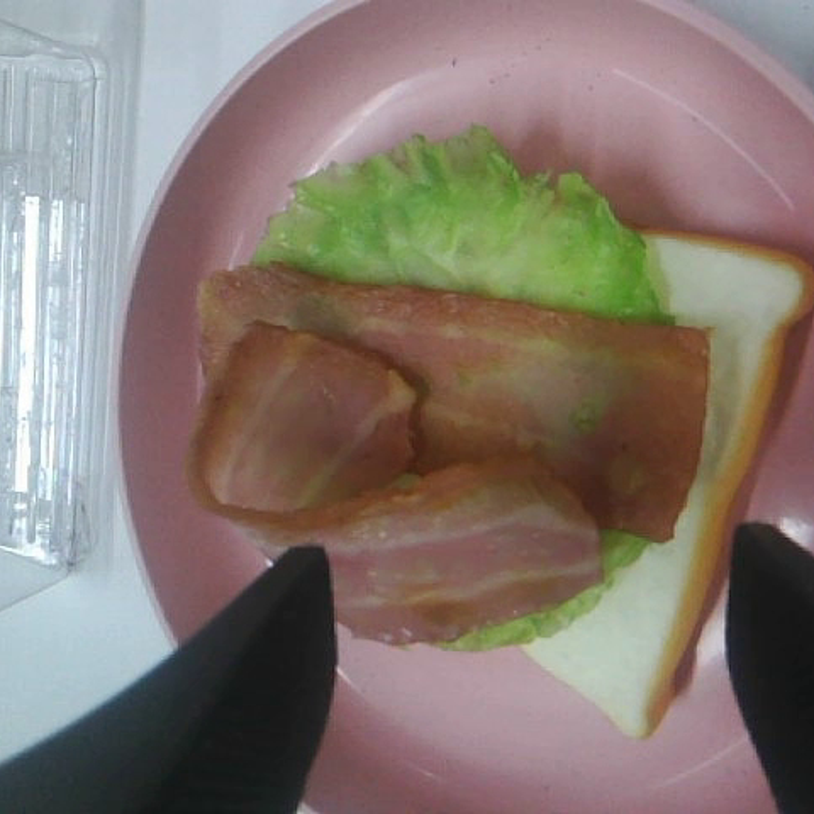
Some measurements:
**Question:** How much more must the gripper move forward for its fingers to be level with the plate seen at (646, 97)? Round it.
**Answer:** The plate seen at (646, 97): 9 centimetres.

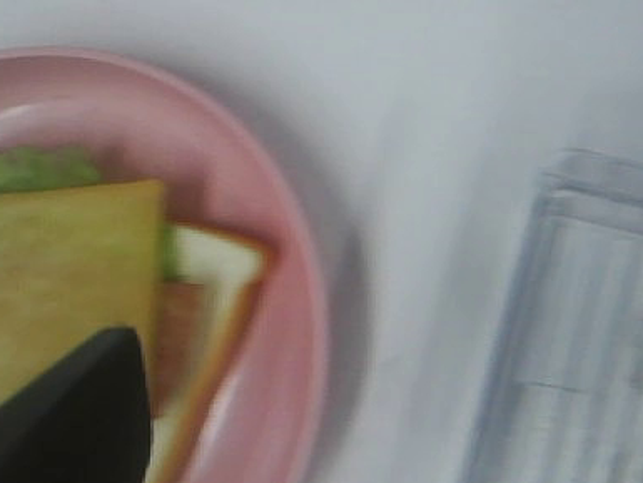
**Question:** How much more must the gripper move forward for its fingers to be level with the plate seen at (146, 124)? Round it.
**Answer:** The plate seen at (146, 124): 18 centimetres.

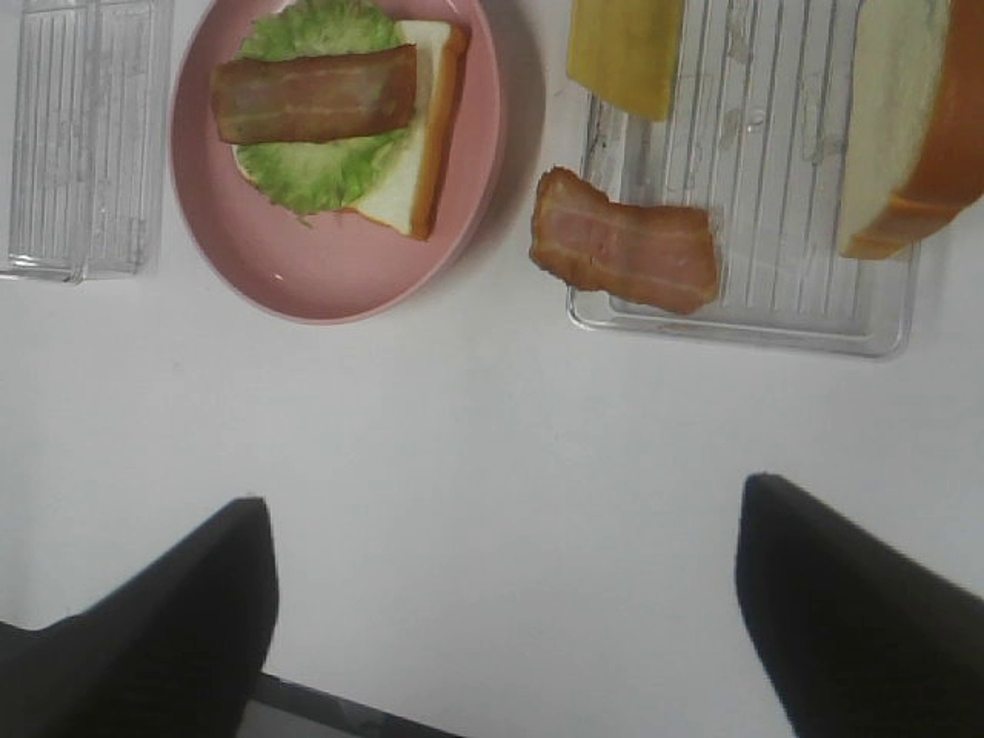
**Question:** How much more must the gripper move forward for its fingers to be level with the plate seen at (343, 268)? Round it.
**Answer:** The plate seen at (343, 268): 32 centimetres.

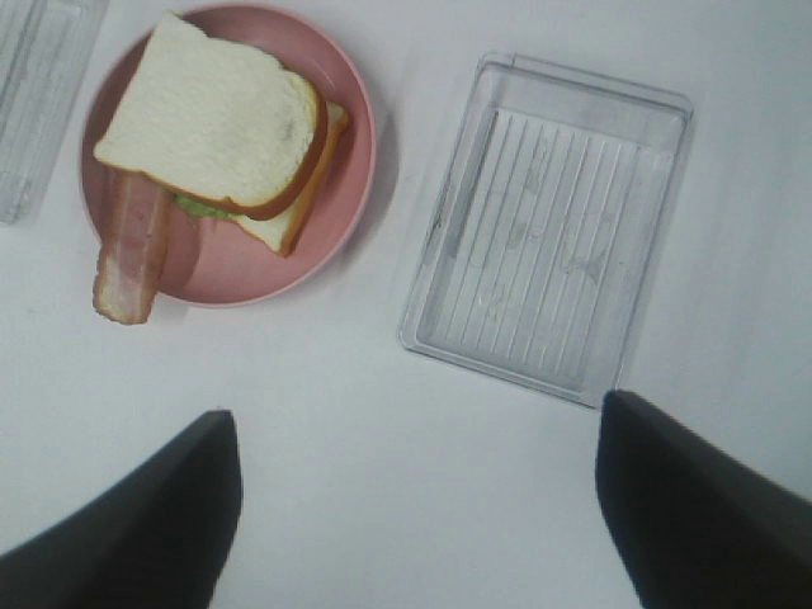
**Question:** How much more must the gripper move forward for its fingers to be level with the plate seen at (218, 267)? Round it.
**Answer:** The plate seen at (218, 267): 32 centimetres.

